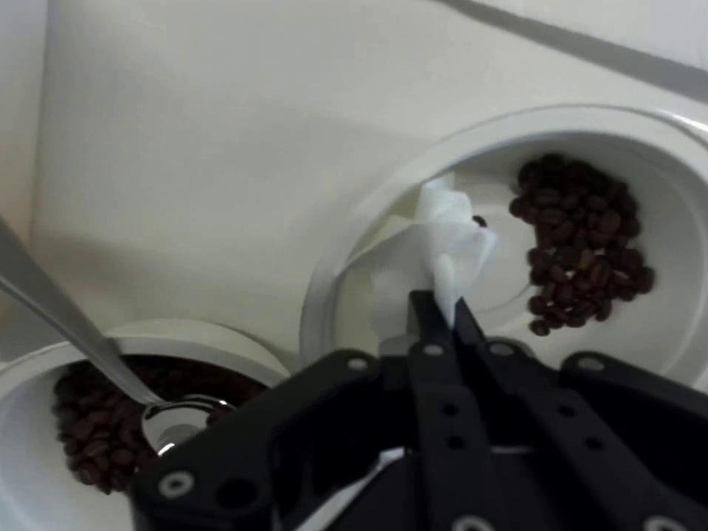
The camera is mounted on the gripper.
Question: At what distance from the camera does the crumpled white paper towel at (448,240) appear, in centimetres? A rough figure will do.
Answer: about 17 centimetres

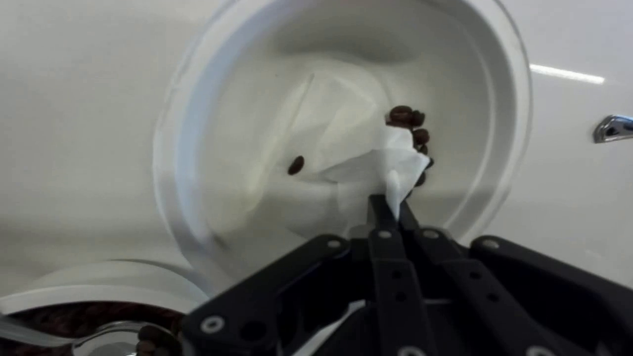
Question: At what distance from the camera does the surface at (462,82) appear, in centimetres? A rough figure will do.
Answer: about 20 centimetres

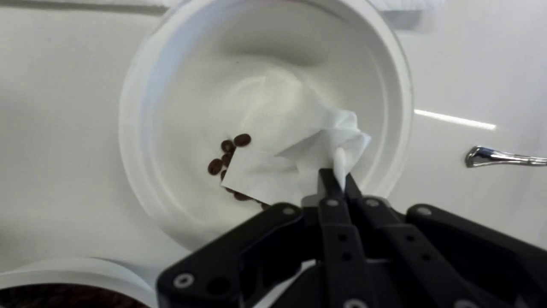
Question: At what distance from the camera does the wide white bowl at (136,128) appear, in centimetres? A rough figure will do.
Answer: about 16 centimetres

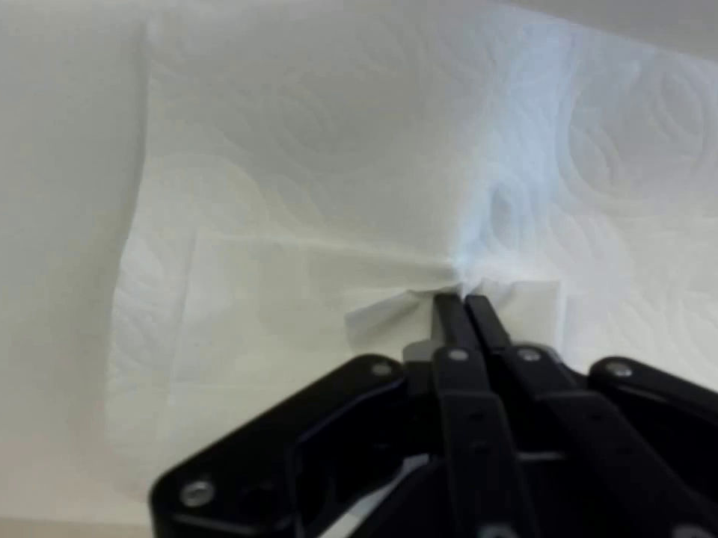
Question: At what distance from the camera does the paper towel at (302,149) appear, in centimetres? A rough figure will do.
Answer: about 19 centimetres

